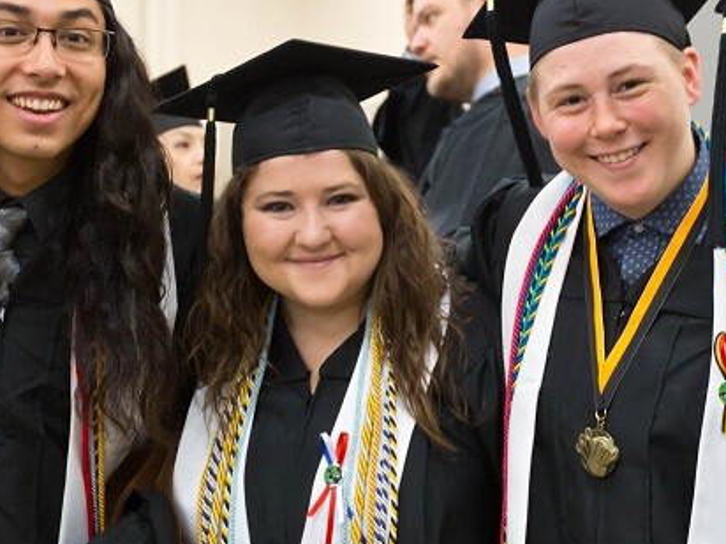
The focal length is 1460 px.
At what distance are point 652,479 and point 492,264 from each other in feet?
1.90

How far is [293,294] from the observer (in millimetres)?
2555

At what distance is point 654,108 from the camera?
238 centimetres

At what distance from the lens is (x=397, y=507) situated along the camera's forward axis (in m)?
2.49

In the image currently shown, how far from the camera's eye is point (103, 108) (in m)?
2.67

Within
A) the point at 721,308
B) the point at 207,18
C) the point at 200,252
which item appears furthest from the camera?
the point at 207,18

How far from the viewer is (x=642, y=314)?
240 centimetres

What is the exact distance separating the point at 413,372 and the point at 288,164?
0.44 metres

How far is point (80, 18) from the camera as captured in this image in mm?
2609

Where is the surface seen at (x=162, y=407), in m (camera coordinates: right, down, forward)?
(-0.36, 0.24, 2.64)

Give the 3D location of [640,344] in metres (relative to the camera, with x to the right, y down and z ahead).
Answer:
(0.45, 0.12, 2.39)

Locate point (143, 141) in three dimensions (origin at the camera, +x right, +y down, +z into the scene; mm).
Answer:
(-404, -240, 2703)

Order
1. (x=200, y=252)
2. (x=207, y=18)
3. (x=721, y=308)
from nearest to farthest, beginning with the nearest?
(x=721, y=308), (x=200, y=252), (x=207, y=18)

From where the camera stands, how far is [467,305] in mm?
2680

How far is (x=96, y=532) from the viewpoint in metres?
2.60

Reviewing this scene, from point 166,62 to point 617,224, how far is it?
23.0ft

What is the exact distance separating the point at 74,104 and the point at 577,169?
34.7 inches

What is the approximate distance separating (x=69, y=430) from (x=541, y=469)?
826 millimetres

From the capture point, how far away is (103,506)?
2.61m

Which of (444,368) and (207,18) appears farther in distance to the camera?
(207,18)

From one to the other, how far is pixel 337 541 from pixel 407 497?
14 cm

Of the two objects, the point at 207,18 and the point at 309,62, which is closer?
the point at 309,62
